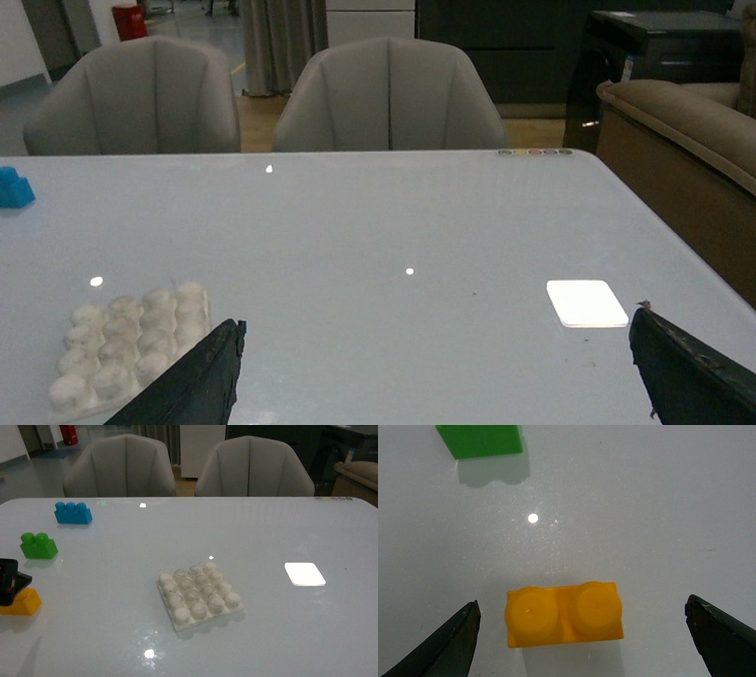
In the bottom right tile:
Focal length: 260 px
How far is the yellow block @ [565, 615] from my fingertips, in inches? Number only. 1.5
